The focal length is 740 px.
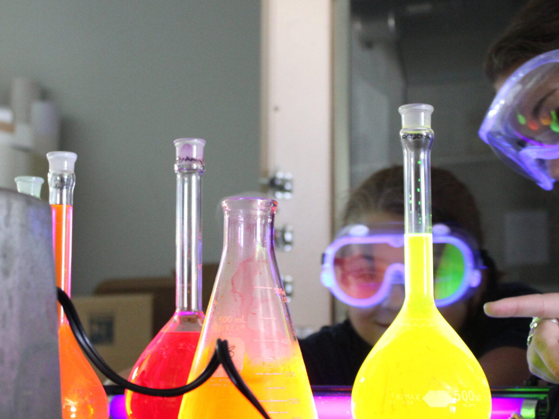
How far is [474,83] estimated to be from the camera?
257 cm

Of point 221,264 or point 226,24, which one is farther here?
point 226,24

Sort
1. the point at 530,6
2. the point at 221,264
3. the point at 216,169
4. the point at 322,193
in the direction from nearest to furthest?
the point at 221,264 < the point at 530,6 < the point at 322,193 < the point at 216,169

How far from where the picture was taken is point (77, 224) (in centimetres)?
331

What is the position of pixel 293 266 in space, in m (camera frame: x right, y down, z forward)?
(0.04, 0.16, 2.08)

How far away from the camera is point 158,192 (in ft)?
10.4

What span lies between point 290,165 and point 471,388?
163 cm

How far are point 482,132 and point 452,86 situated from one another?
1.42 meters

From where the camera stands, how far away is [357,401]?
1.80 feet

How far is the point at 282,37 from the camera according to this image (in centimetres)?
210

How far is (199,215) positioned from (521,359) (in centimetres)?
85

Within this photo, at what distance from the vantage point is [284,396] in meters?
0.55

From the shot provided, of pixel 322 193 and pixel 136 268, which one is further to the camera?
pixel 136 268

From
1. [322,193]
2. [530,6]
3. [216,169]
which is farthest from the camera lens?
[216,169]

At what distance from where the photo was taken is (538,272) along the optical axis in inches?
96.0

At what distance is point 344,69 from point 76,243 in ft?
4.99

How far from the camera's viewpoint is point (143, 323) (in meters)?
2.67

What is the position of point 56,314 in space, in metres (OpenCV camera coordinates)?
(-0.15, 0.07, 0.49)

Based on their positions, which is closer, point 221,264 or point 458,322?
point 221,264

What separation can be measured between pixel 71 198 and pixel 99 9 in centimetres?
285

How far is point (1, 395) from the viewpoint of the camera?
1.42 ft

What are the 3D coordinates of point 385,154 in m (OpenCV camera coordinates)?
(0.34, -0.18, 2.39)

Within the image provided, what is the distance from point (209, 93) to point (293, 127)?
3.37 feet
